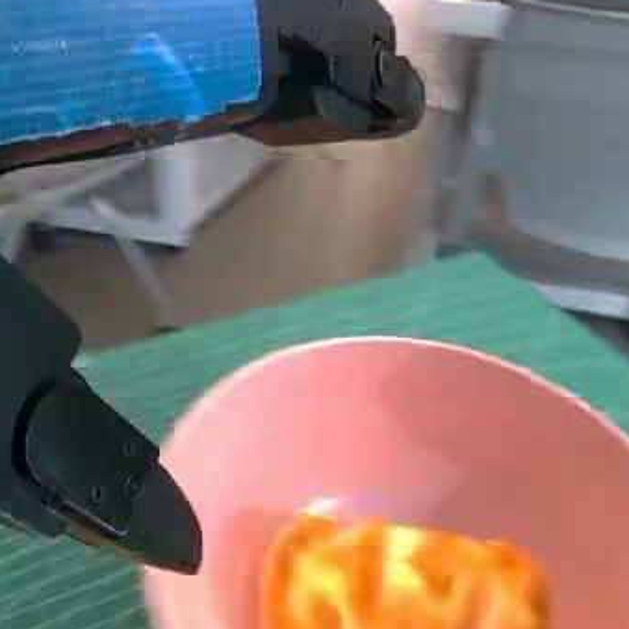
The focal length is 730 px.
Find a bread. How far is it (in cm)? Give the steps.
Pixel: (405, 600)
Edges: (260, 587), (546, 587)
Size in the image = 546 - 260 = 286 px
True size ≈ 11.4 cm
Depth = focal length × true size / size in the image = 730 × 11.4 / 286 = 29.1 cm
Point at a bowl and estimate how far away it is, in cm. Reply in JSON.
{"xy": [540, 422], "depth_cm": 32.4}
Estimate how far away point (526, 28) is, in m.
0.98
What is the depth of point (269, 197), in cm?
217.4
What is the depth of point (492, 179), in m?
1.12
